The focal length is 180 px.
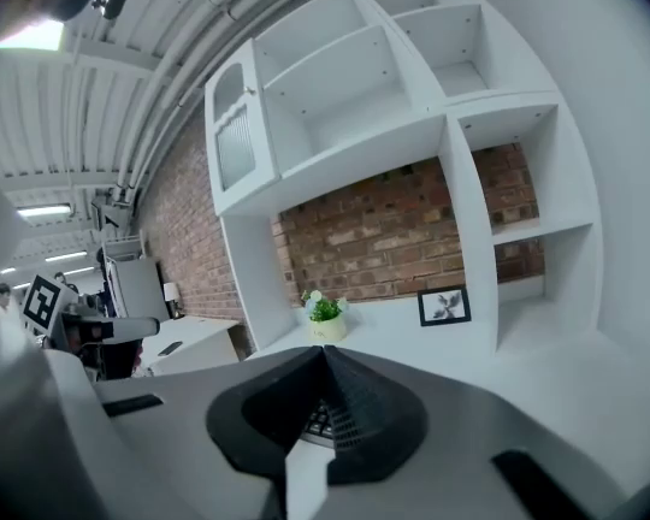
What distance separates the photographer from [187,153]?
1211mm

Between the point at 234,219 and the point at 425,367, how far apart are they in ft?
2.401

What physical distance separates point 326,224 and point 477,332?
63.1cm

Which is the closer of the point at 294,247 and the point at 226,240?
the point at 226,240

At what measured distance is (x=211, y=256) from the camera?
1184mm

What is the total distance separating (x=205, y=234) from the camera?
1.184 metres

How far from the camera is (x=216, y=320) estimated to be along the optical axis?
3.989ft

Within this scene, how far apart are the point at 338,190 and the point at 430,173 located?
34.1 centimetres

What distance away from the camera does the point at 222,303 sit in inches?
47.77

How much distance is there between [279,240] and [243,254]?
25.2 centimetres

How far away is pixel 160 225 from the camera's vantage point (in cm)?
167.5

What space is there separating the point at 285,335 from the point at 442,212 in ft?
2.424

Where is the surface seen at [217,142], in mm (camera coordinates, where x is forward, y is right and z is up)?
(526, -386, 416)

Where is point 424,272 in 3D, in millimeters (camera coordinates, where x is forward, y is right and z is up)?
(595, 351, -46)

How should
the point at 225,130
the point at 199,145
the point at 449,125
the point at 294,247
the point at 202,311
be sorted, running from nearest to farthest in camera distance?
1. the point at 449,125
2. the point at 225,130
3. the point at 294,247
4. the point at 199,145
5. the point at 202,311

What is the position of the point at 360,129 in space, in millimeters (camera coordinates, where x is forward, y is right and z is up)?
(535, 120, 447)

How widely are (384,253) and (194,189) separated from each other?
144.7 centimetres

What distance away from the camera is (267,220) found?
774mm

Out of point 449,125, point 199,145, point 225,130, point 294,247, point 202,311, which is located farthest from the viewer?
point 202,311

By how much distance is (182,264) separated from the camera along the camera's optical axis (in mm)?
1470

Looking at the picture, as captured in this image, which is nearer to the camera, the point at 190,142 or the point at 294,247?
the point at 294,247

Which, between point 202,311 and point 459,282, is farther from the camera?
point 202,311

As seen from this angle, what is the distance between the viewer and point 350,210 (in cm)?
67.8
